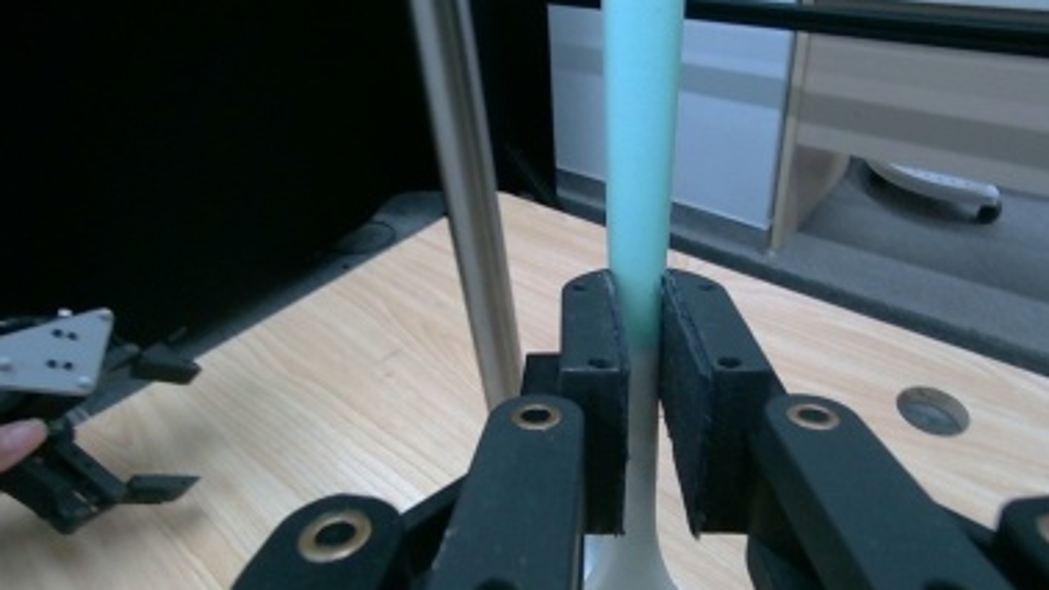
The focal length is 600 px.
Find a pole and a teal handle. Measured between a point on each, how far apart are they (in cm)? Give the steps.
Pole: at (466, 170), depth ≈ 19.8 cm
Teal handle: at (646, 117), depth ≈ 8.5 cm
Gap across the image ≈ 5.0 cm
Depth gap = 19.8 - 8.5 = 11.3 cm
Total distance = sqrt(gap across the image^2 + depth gap^2) = sqrt(5.0^2 + 11.3^2) = 12.4 cm
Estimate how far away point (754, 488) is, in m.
0.08
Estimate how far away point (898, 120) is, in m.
1.35
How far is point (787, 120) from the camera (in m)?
1.50
